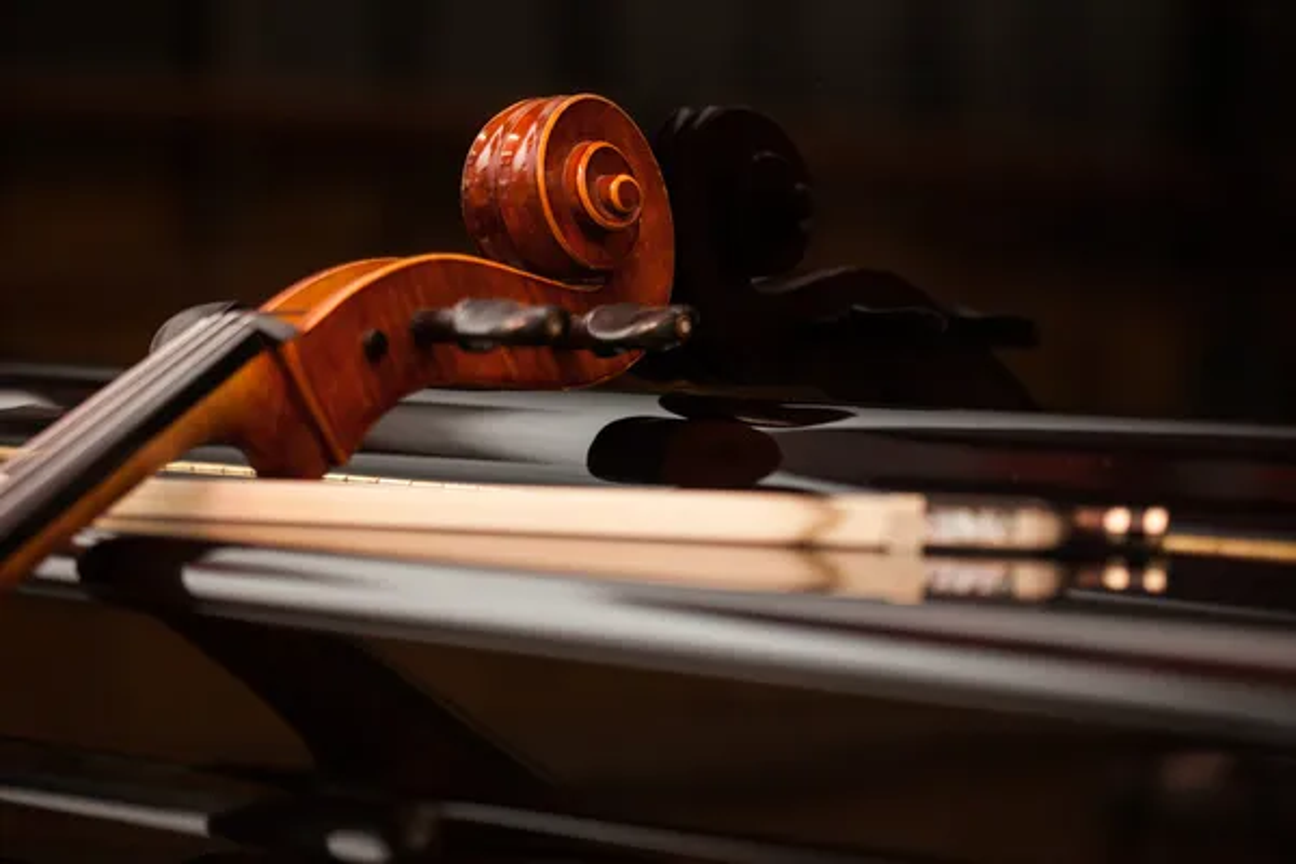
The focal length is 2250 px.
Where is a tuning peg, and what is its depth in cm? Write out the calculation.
Position in the image: (491, 325)
Edge pixels: (411, 325), (569, 322)
Span in pixels = √((569 − 411)² + (325 − 322)²) = 158 px
Actual span ≈ 3.7 cm
Distance = focal length × actual span ÷ span in pixels = 2250 × 3.7 ÷ 158 = 52.7 cm
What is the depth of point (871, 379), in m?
0.68
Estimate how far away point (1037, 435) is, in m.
0.53
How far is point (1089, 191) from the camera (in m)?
0.70
